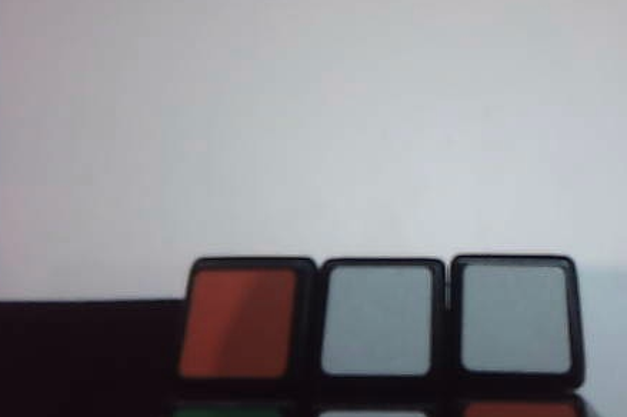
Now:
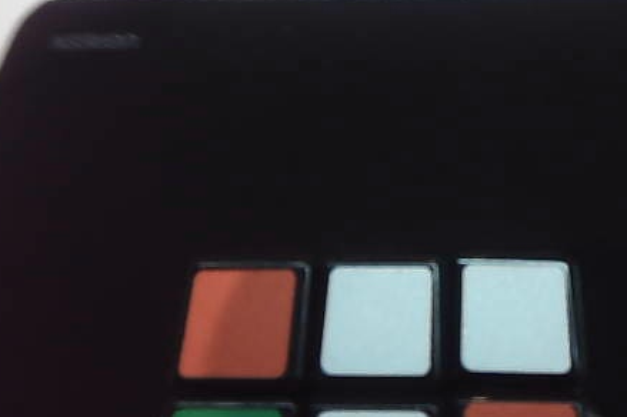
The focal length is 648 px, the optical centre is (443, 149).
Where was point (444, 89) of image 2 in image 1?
out of view
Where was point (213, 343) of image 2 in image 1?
moved
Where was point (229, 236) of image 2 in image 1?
out of view
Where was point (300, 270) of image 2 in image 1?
on the gripper
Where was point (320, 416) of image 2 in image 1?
moved
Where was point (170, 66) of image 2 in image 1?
out of view
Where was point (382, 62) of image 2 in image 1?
out of view
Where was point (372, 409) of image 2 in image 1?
moved
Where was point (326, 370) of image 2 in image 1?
moved
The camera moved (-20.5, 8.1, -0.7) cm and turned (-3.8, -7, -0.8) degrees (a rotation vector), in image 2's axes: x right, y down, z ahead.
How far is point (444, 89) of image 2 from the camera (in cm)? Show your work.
Same point in image 1: out of view, so can't triangulate
Estimated depth ≈ 21.5 cm
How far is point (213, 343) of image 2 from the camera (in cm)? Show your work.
Same point in image 1: it moved, so can't triangulate
Estimated depth ≈ 9.3 cm
